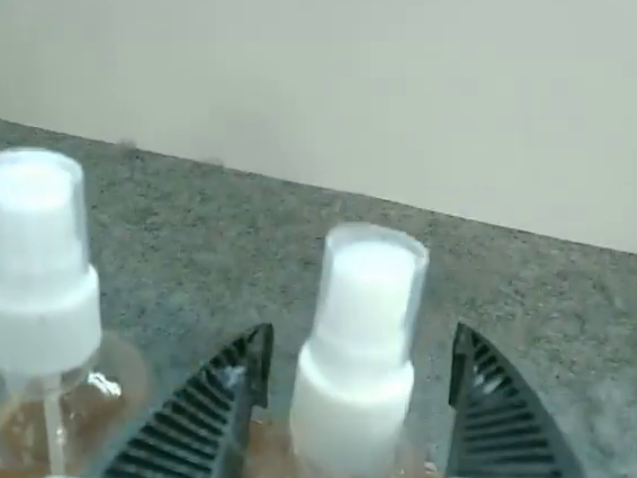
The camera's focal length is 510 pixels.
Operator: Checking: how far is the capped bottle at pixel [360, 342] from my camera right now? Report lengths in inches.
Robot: About 3 in.
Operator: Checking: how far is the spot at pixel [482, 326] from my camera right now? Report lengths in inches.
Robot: About 10 in.
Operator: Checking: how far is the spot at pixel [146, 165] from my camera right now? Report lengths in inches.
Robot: About 14 in.
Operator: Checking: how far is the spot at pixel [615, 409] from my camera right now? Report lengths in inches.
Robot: About 9 in.
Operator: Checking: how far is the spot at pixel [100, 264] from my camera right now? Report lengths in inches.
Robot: About 11 in.
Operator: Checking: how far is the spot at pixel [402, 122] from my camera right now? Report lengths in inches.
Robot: About 12 in.
